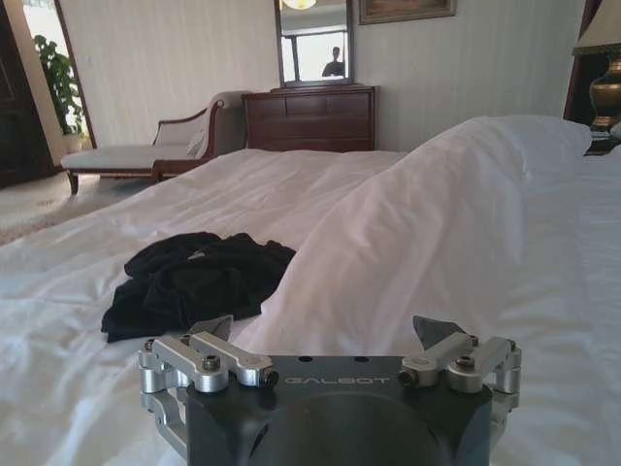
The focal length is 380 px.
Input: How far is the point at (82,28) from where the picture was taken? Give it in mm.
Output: Roughly 3959 millimeters from the viewpoint.
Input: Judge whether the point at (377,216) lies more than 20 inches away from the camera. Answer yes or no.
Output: No.
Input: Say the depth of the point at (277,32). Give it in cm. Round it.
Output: It's 345 centimeters away.
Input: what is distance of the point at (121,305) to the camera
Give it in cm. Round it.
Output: 56 centimeters or so.
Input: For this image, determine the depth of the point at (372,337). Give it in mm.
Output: It's roughly 245 millimeters from the lens.
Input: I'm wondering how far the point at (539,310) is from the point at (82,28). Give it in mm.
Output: It's about 4941 millimeters.
